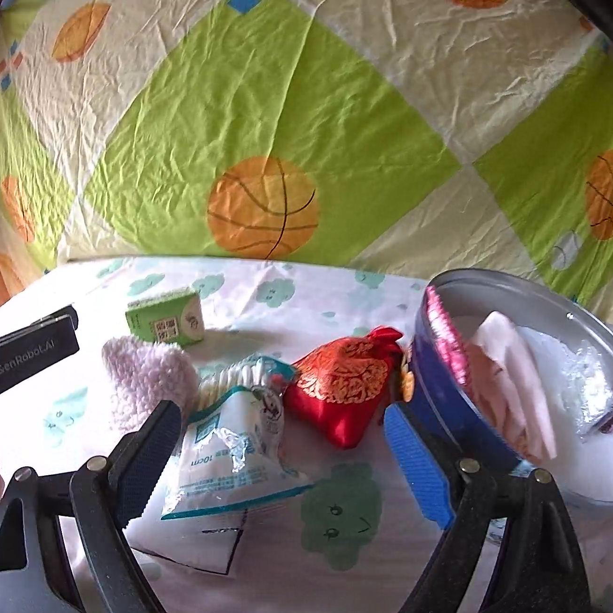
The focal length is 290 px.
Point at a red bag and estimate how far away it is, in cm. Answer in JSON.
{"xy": [339, 388], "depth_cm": 17.1}
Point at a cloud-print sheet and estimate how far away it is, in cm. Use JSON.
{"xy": [284, 556], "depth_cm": 11.3}
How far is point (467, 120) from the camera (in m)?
0.216
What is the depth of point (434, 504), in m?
0.063
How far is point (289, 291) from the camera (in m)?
0.346
